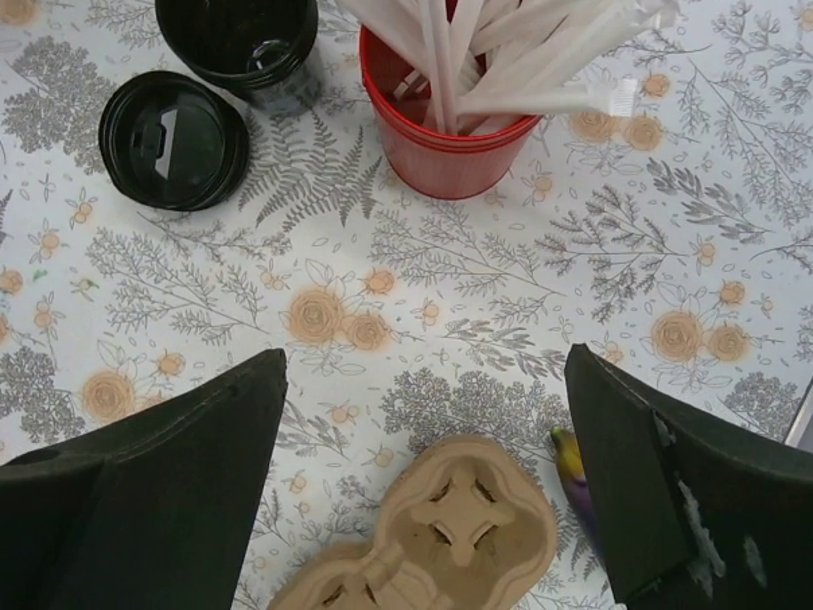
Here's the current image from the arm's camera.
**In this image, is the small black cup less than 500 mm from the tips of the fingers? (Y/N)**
Y

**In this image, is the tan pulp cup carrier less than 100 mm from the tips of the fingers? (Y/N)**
N

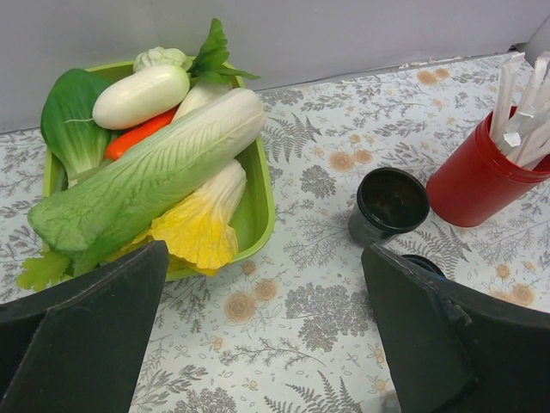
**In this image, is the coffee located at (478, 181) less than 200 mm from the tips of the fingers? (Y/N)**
N

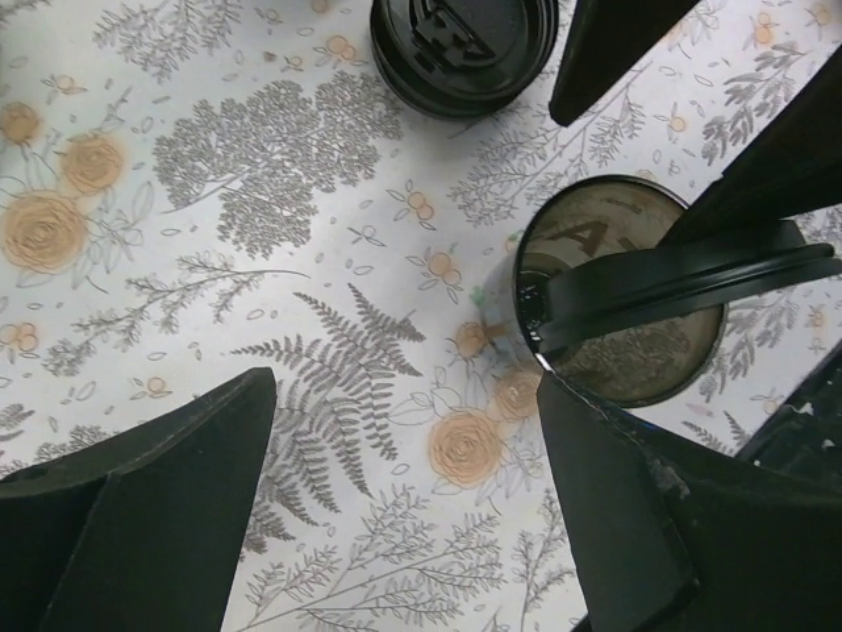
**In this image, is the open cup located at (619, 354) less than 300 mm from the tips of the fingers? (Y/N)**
Y

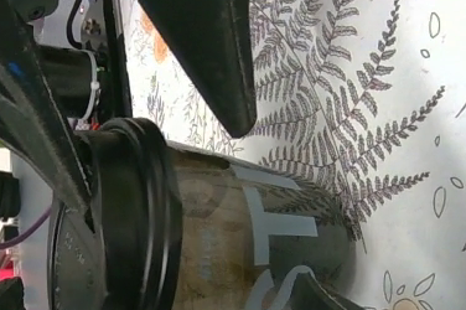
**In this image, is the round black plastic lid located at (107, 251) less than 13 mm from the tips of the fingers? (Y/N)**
N

